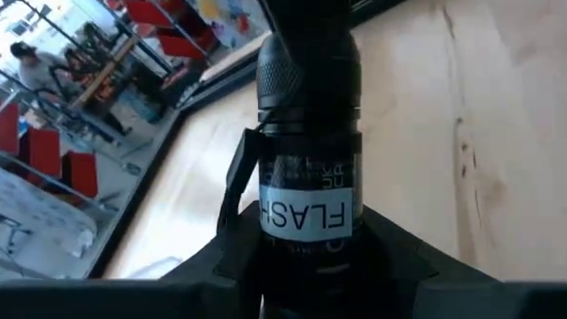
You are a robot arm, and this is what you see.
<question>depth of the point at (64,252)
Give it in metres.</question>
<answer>Roughly 2.846 m.</answer>
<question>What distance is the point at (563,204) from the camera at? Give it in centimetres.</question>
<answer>Looks like 17.8 cm.</answer>
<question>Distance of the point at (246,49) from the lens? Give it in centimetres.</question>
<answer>That's 67.2 cm.</answer>
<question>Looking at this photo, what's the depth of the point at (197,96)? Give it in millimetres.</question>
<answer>Looks like 663 mm.</answer>
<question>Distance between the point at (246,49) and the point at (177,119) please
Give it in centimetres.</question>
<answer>About 21.1 cm.</answer>
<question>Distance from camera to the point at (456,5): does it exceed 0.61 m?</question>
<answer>no</answer>
